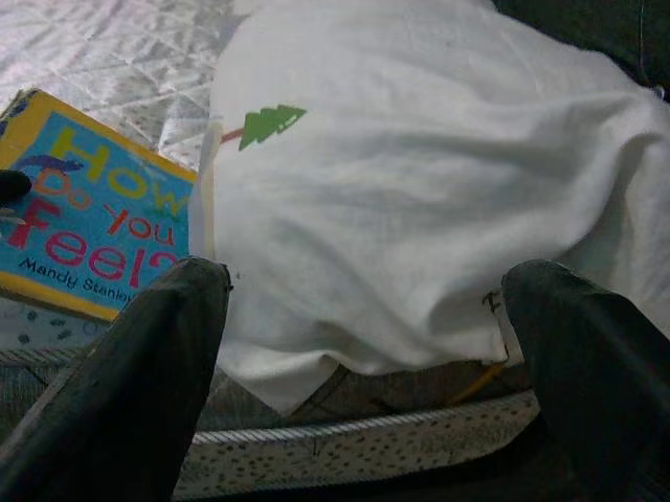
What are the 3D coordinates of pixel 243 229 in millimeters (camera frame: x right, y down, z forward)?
(-55, -10, 251)

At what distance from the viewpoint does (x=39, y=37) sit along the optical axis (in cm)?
61.6

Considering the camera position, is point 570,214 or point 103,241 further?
point 103,241

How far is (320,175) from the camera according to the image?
24.4 cm

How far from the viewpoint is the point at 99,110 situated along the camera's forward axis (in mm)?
493

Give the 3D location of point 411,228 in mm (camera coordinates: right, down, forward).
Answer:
(41, -10, 235)

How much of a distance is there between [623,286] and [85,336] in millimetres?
340

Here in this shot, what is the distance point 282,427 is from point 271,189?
174 millimetres

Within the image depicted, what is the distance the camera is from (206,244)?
261mm

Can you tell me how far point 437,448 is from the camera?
372mm

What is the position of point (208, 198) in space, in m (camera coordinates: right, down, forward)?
(-0.079, -0.029, 0.262)

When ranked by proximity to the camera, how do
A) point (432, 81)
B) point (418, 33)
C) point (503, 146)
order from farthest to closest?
point (418, 33)
point (432, 81)
point (503, 146)

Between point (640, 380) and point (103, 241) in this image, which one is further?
point (103, 241)

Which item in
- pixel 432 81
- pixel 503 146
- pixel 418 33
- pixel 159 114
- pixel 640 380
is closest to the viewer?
pixel 640 380

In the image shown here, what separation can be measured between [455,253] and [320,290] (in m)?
0.078

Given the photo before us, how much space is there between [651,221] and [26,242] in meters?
0.362

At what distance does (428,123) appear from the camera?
0.783 feet

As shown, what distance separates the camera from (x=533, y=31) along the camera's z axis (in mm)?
321

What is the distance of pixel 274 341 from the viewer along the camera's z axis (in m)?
0.262

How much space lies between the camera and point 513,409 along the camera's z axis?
1.176 ft

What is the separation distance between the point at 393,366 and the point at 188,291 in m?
0.208

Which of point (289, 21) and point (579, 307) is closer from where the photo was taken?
point (579, 307)

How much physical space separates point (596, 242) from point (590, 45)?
20.8 centimetres
